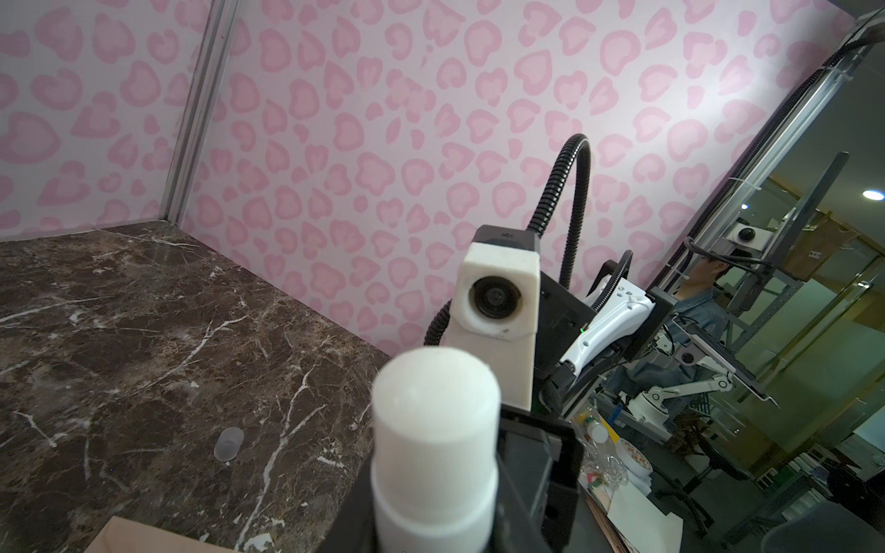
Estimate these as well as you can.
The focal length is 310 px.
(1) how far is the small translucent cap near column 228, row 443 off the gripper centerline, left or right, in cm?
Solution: My estimate is 23.0 centimetres to the left.
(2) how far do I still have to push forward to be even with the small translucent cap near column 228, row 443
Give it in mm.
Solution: 180 millimetres or so.
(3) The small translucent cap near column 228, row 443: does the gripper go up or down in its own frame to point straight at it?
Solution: The gripper should go down.
